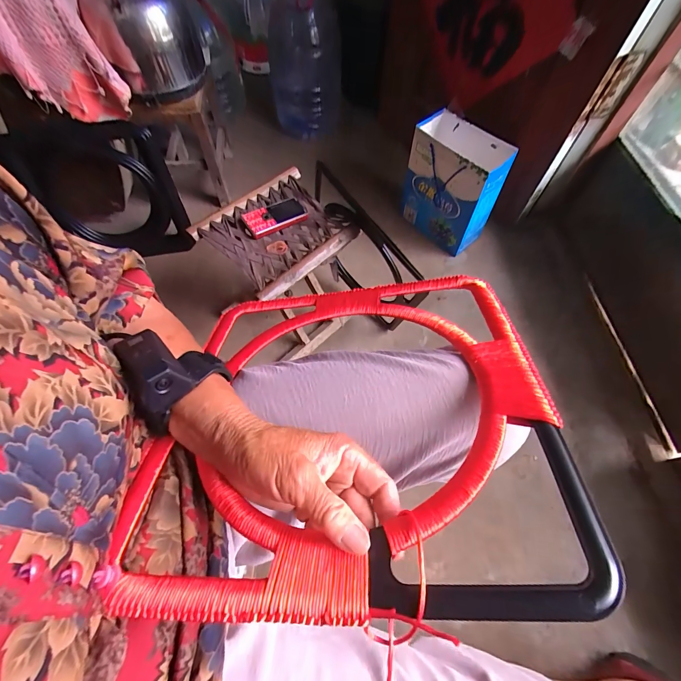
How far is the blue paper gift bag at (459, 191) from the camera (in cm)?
96.1
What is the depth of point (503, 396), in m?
0.297
